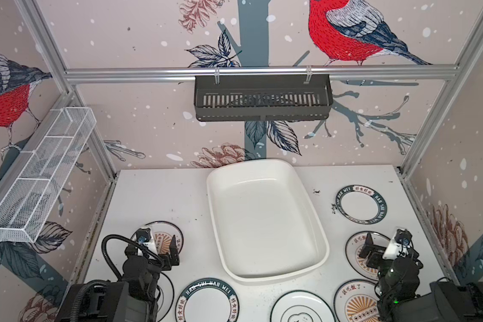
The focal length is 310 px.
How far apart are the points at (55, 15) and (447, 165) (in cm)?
123.7
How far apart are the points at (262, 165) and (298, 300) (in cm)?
49.3
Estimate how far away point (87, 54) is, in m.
0.911
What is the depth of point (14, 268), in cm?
76.9
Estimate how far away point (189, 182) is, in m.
1.238
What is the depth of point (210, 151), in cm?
121.5
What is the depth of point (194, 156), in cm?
122.6
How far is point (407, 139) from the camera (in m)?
1.170
